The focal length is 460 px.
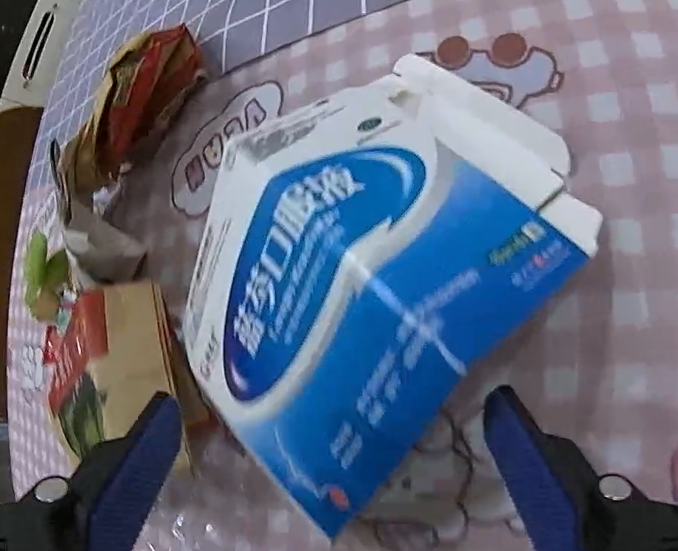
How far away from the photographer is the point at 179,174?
11.41 inches

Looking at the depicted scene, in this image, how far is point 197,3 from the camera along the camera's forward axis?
322 mm

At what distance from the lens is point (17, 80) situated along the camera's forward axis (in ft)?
3.200

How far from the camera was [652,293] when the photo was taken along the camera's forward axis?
138mm

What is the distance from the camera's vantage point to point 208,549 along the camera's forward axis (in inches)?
9.62

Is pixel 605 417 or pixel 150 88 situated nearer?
pixel 605 417

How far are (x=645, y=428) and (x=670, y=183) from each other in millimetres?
91

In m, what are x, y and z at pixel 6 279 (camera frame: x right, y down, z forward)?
(-0.455, 0.007, 0.503)

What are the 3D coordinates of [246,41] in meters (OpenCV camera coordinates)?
(-0.062, -0.159, 0.278)

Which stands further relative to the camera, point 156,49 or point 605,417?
point 156,49

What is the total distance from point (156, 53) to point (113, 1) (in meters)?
0.321

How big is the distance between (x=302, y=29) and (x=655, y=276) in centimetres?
23.5

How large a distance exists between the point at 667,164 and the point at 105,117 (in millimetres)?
293

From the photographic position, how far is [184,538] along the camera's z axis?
0.257m

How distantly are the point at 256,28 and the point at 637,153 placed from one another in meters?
0.247

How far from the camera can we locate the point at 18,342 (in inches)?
17.07

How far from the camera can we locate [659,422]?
13.0 centimetres

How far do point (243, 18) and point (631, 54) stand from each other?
25.4 centimetres

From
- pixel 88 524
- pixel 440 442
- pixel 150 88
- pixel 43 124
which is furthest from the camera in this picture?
pixel 43 124

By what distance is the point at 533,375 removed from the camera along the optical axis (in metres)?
0.161

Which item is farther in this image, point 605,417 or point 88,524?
point 605,417

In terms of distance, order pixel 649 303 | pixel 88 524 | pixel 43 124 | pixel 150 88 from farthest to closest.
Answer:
1. pixel 43 124
2. pixel 150 88
3. pixel 649 303
4. pixel 88 524

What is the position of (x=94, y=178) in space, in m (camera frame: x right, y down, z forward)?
(-0.157, -0.063, 0.259)
